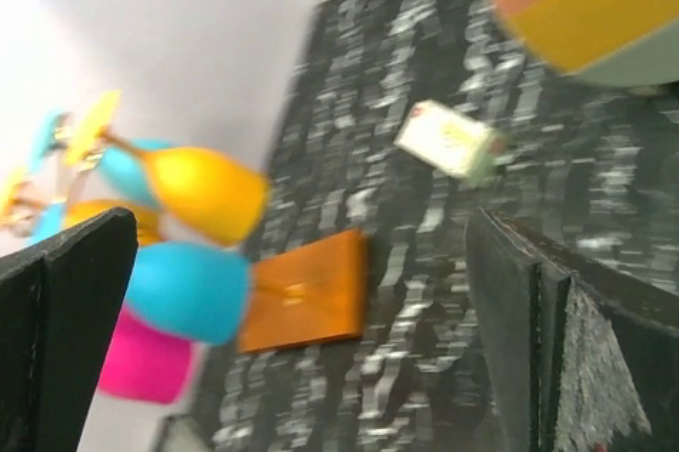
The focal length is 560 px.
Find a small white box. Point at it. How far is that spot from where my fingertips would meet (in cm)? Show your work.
Where the fingertips would meet: pixel (299, 217), depth ~ 14.9 cm
Small white box: pixel (438, 135), depth ~ 58.1 cm
Ahead = object depth - fingertip depth = 58.1 - 14.9 = 43.2 cm
Right of the fingertips ~ 12.0 cm
Down from the fingertips ~ -3.6 cm
Distance = sqrt(ahead**2 + right**2 + down**2) = sqrt(43.2**2 + 12.0**2 + (-3.6)**2) = 45.0 cm
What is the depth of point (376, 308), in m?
0.607
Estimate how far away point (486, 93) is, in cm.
60.1
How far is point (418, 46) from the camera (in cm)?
72.0
